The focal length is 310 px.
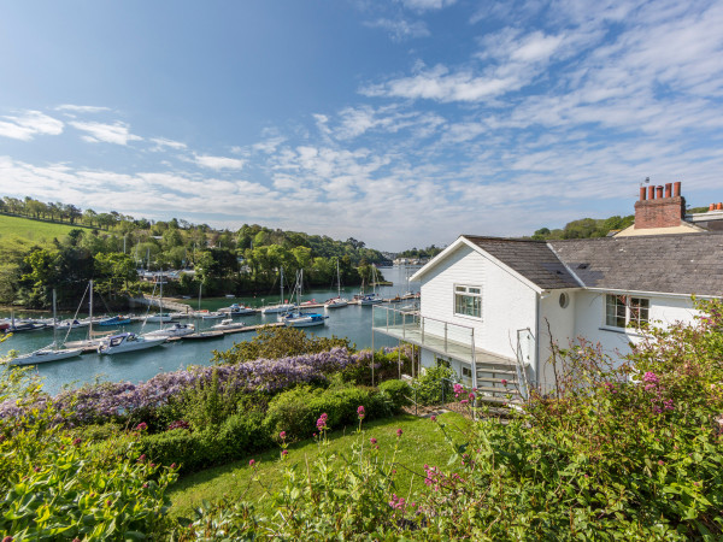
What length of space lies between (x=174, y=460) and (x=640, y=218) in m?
19.6

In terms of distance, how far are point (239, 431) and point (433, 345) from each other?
7.15m

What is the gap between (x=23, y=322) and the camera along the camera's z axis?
135 feet

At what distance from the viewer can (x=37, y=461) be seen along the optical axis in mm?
2412

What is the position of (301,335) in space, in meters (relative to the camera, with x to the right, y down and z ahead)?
(-2.98, 3.22, 15.60)

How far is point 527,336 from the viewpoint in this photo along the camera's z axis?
984 cm

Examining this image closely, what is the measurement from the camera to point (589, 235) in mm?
47125

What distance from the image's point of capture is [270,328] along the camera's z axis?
1764cm

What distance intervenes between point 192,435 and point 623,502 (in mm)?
8312

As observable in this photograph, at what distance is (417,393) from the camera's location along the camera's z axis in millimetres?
10891

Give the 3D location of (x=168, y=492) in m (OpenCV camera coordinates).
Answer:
(-4.20, 4.80, 6.78)

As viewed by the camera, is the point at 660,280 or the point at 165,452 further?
the point at 660,280

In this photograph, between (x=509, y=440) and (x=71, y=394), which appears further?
(x=71, y=394)

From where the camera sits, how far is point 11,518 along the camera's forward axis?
4.78ft

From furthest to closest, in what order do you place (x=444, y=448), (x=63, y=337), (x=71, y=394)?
(x=63, y=337)
(x=71, y=394)
(x=444, y=448)

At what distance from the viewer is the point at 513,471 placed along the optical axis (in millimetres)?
2471

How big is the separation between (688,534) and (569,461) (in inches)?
31.8

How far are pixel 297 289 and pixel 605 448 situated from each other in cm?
7584

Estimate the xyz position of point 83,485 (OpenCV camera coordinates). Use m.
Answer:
(-1.73, 1.34, 1.95)

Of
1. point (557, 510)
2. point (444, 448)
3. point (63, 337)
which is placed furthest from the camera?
point (63, 337)

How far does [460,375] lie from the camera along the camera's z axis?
38.3 feet

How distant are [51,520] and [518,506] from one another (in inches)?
105

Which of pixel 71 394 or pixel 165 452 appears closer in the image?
pixel 165 452
